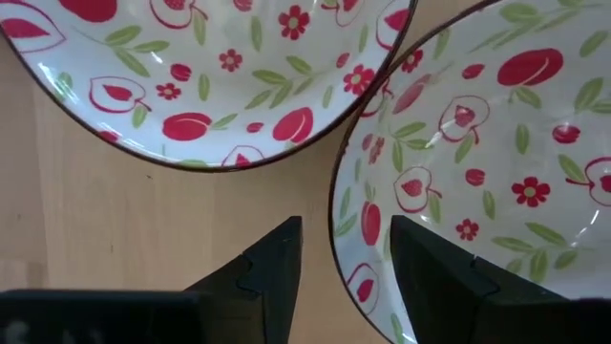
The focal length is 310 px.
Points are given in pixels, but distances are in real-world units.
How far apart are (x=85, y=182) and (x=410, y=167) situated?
0.16 meters

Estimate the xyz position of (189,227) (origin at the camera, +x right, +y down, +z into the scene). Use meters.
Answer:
(-0.063, 0.028, 0.162)

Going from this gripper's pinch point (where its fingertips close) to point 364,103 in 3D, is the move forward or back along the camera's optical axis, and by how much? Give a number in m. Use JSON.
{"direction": "back", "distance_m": 0.021}

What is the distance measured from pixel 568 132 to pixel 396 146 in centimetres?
6.6

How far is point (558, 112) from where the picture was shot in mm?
118

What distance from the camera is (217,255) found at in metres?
0.17

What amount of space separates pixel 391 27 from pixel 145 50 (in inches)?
3.60

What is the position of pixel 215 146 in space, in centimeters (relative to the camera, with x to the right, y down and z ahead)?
(-3.0, -0.9, 9.9)

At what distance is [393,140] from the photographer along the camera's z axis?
128 millimetres

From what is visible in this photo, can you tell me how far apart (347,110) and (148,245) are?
138 millimetres

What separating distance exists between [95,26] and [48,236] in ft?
0.41

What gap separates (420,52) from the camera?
83mm

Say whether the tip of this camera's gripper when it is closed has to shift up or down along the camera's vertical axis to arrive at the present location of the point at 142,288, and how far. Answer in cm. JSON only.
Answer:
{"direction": "down", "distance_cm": 4.5}

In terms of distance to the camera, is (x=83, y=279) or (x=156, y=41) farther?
(x=83, y=279)

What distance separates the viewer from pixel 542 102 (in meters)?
0.12

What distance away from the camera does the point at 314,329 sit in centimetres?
17.1

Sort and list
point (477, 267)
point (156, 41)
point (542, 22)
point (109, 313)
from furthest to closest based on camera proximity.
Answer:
point (156, 41) → point (542, 22) → point (477, 267) → point (109, 313)

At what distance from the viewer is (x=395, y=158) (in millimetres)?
134

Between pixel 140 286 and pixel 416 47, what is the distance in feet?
0.59

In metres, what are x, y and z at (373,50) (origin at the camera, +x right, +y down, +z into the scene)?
(0.019, -0.036, 0.088)

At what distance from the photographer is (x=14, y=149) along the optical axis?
6.08 inches

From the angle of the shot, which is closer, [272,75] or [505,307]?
[505,307]

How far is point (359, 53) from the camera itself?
9.6cm

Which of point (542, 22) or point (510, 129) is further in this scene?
point (510, 129)

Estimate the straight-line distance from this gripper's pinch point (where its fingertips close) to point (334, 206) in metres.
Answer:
0.02

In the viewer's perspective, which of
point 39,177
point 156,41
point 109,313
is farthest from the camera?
point 39,177

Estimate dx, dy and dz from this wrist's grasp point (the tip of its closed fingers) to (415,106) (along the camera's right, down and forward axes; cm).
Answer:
(3.2, -4.6, 1.0)
